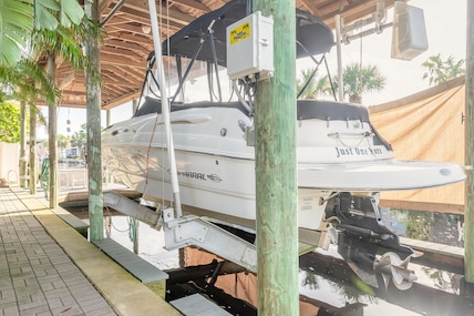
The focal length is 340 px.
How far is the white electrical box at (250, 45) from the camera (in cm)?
162.7
